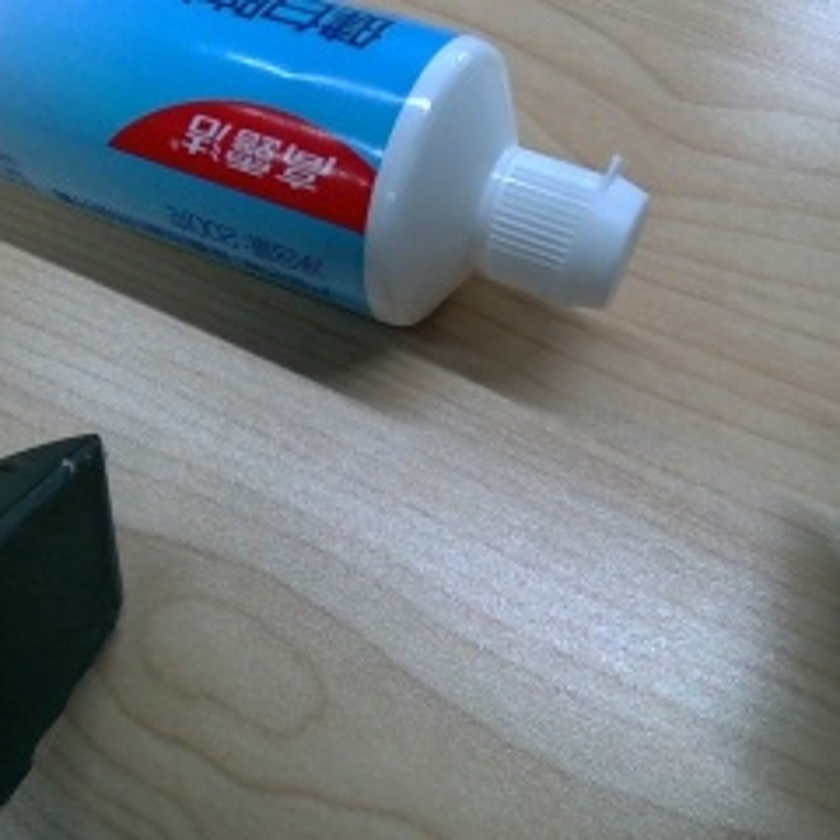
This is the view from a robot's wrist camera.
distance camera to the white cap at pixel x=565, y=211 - 9.1 cm
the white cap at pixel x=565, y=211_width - 1.8 cm
